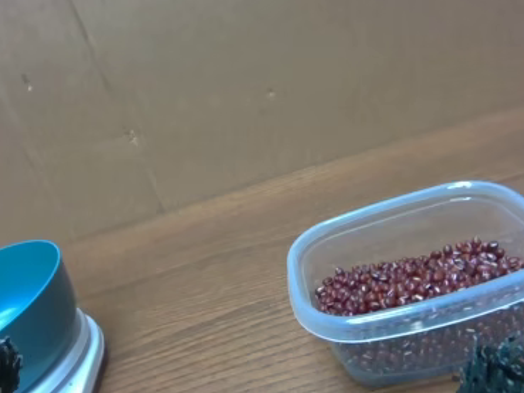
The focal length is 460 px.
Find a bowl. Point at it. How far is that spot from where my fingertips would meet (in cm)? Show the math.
Where the fingertips would meet: pixel (242, 367), depth ≈ 9.5 cm
Bowl: pixel (406, 342), depth ≈ 25.9 cm
Forward = object depth - fingertip depth = 25.9 - 9.5 = 16.4 cm
Right of the fingertips ≈ 9.2 cm
Down from the fingertips ≈ 4.7 cm
Straight-line distance = sqrt(forward^2 + right^2 + down^2) = sqrt(16.4^2 + 9.2^2 + 4.7^2) = 19.4 cm
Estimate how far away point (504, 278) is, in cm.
24.3
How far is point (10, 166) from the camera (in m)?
0.634
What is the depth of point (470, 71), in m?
0.574
